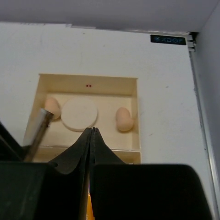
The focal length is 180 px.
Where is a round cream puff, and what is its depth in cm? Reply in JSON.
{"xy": [81, 113], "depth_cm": 42.8}
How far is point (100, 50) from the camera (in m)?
0.53
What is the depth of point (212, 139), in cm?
43.8
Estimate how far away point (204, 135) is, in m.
0.43
